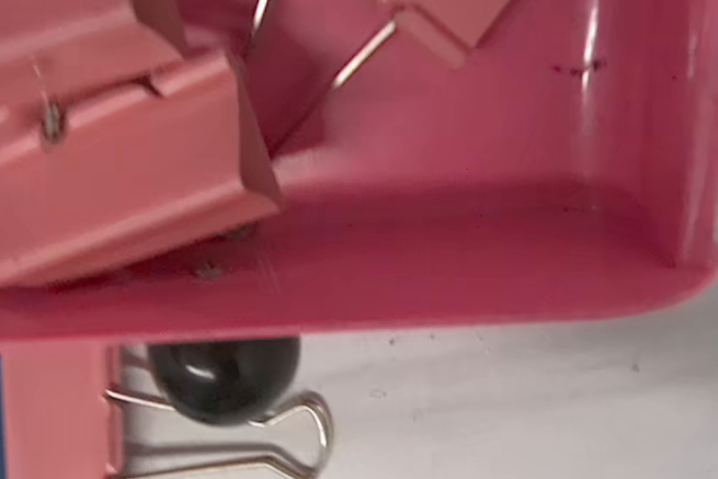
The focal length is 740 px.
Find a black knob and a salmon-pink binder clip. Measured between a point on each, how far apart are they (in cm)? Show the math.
Black knob: at (225, 380), depth ≈ 14.7 cm
Salmon-pink binder clip: at (137, 170), depth ≈ 13.1 cm
Difference in the image plane ≈ 3.8 cm
Depth difference = 14.7 − 13.1 = 1.6 cm
Distance = √(difference in the image plane² + depth difference²) = √(3.8² + 1.6²) = 4.1 cm
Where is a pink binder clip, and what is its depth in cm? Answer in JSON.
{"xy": [27, 11], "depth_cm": 12.4}
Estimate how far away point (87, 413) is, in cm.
18.7
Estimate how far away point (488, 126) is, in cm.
16.0
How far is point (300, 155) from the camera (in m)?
0.17
